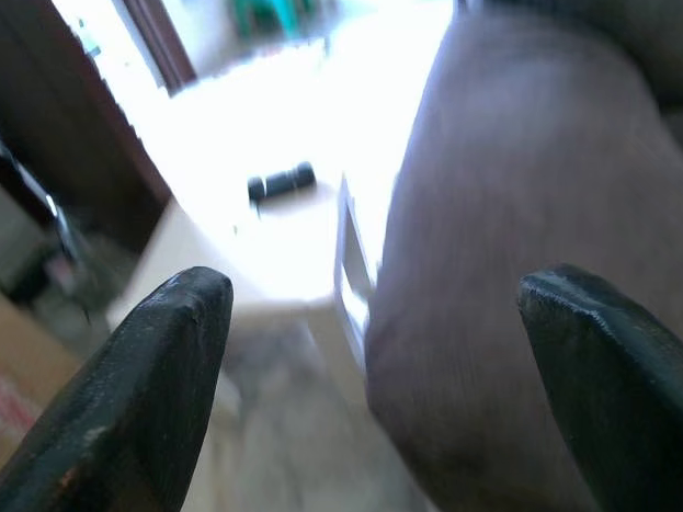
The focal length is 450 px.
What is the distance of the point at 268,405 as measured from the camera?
0.914 m

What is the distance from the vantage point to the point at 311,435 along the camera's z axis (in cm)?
85.3

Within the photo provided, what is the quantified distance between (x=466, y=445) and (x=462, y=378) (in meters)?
0.038

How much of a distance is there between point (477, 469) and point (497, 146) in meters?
0.250

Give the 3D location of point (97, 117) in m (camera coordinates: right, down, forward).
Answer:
(-0.439, -0.249, 0.805)

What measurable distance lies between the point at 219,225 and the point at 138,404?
2.502 feet

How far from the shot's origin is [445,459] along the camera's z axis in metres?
0.256

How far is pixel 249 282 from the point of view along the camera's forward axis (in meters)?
0.670

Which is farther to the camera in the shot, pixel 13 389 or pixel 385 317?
pixel 13 389

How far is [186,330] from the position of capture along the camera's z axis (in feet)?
0.243

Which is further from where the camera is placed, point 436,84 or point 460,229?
point 436,84

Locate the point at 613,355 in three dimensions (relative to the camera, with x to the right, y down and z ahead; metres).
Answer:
(0.041, 0.015, 0.068)

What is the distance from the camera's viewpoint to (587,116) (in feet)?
1.309

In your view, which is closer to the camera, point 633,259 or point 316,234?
point 633,259

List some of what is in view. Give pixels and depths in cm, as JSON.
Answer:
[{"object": "white side table", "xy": [273, 252], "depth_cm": 70.6}]

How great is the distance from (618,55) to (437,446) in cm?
55.7

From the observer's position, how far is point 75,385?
6.1 centimetres

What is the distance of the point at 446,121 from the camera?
1.426ft
